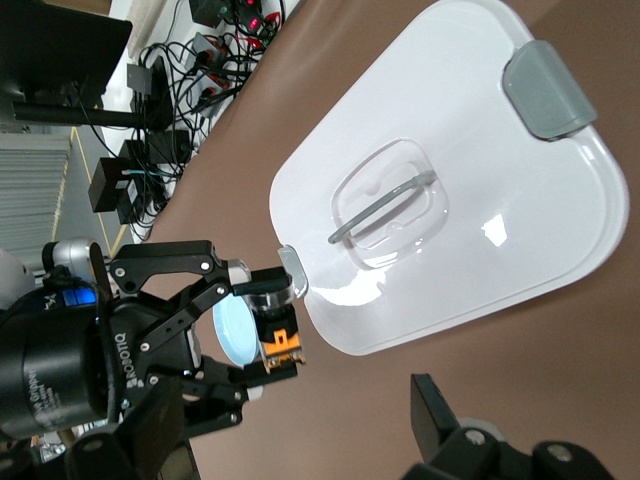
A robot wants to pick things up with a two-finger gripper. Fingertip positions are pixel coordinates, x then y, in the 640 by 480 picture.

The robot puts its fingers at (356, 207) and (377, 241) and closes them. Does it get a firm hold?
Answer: Yes

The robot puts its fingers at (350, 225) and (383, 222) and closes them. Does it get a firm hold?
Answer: No

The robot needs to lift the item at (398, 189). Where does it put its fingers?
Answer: [[373, 199], [388, 227]]

